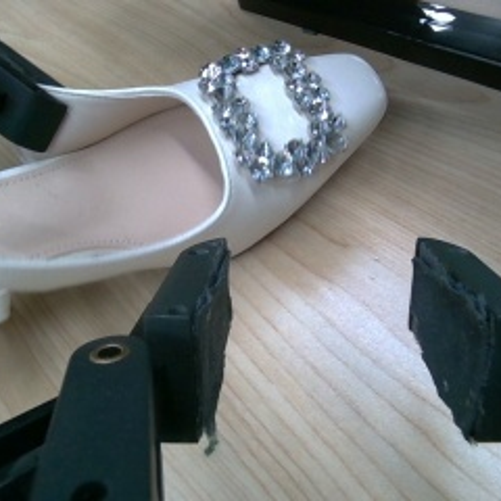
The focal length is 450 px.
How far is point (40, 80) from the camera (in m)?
0.17
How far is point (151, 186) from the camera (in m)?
0.19
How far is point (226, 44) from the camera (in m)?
0.27
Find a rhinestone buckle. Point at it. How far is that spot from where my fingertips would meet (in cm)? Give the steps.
Where the fingertips would meet: at (320, 284), depth: about 11.2 cm
Rhinestone buckle: at (293, 161), depth: about 16.1 cm
Forward = object depth - fingertip depth = 16.1 - 11.2 = 4.9 cm
Right of the fingertips: about -0.6 cm
Down from the fingertips: about -4.0 cm
Total distance = sqrt(forward^2 + right^2 + down^2) = sqrt(4.9^2 + (-0.6)^2 + (-4.0)^2) = 6.4 cm
